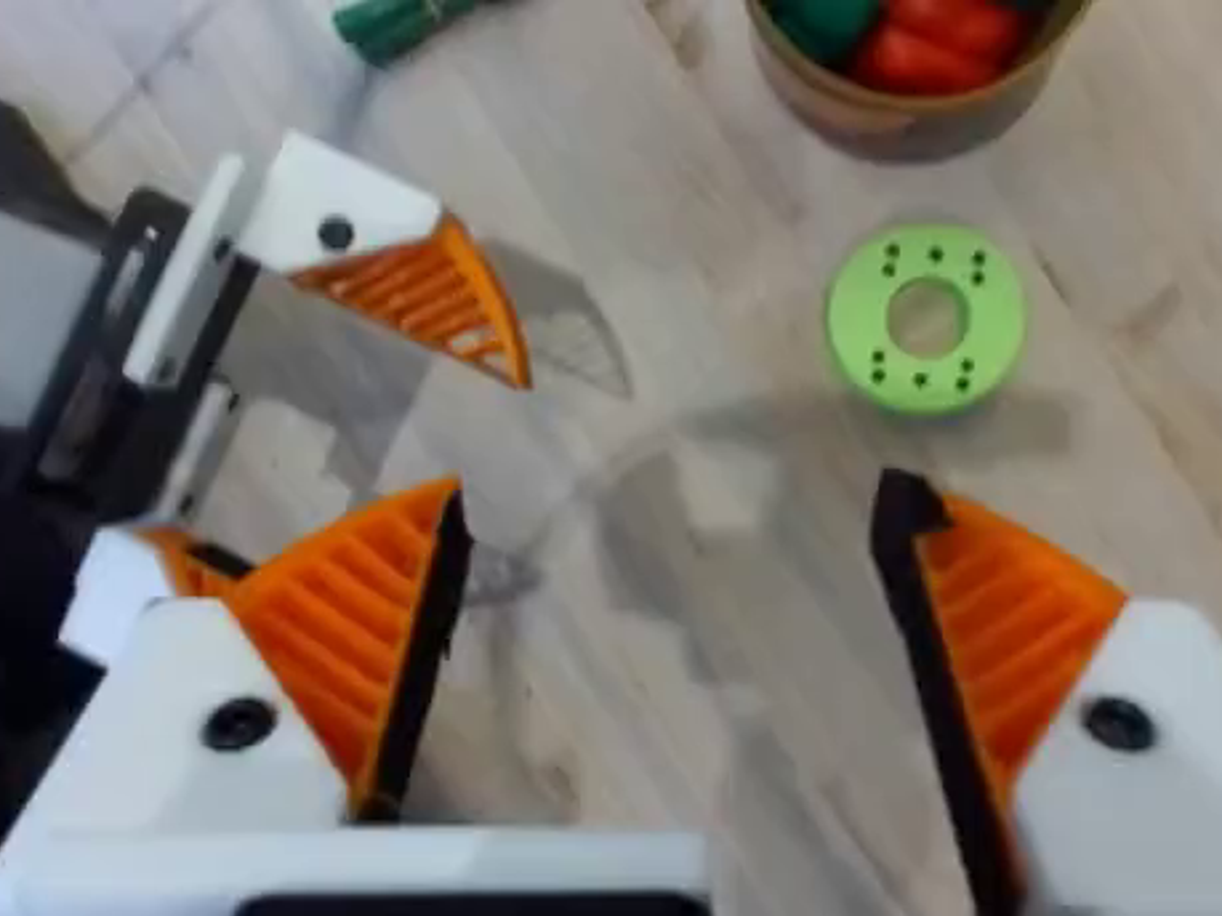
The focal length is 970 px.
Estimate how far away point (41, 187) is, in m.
0.485
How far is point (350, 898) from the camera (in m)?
0.113
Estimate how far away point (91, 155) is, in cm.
48.9
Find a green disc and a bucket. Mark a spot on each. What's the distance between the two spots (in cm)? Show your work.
Green disc: at (943, 254), depth ≈ 44.0 cm
Bucket: at (861, 115), depth ≈ 39.4 cm
Offset across the image ≈ 6.6 cm
Depth offset = 44.0 − 39.4 = 4.6 cm
Straight-line distance = √(offset across the image² + depth offset²) = √(6.6² + 4.6²) = 8.0 cm
